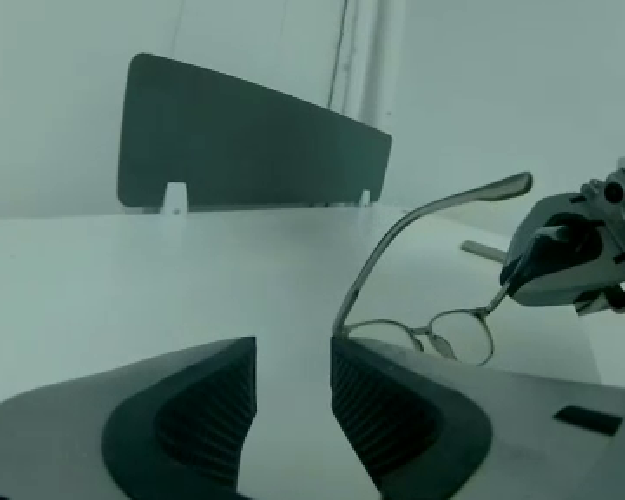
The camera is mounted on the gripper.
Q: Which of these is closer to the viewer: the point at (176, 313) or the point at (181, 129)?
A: The point at (176, 313) is closer.
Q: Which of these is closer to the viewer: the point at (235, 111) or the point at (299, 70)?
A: The point at (235, 111) is closer.
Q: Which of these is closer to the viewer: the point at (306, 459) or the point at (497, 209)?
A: The point at (306, 459) is closer.
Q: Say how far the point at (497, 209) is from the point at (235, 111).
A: approx 90.6 cm
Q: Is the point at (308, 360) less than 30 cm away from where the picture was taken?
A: Yes
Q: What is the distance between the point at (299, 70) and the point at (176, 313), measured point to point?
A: Close to 72.8 cm.
